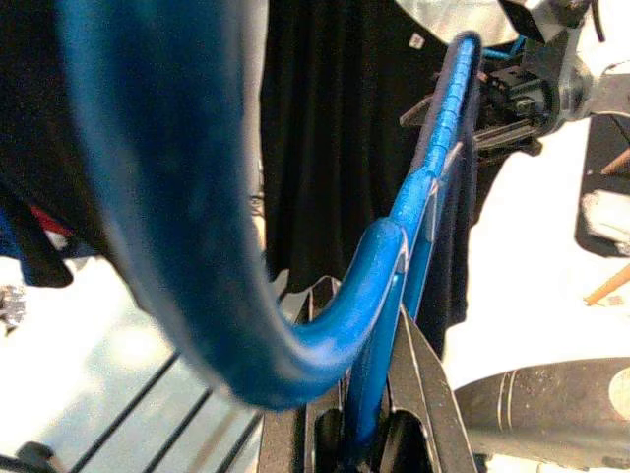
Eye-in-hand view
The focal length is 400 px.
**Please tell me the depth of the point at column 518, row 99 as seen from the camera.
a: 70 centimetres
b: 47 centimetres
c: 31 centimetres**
c: 31 centimetres

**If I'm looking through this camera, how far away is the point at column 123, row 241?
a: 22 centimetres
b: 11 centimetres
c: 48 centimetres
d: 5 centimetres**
d: 5 centimetres

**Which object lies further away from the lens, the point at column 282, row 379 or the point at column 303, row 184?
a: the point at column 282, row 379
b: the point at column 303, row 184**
b: the point at column 303, row 184

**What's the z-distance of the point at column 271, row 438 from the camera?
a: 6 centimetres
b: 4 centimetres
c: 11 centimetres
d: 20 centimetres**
a: 6 centimetres

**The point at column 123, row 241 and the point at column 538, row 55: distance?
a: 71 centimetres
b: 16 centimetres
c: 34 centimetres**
c: 34 centimetres

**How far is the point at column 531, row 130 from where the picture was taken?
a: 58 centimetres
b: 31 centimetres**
b: 31 centimetres

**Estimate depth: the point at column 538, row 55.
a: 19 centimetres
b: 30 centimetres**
b: 30 centimetres

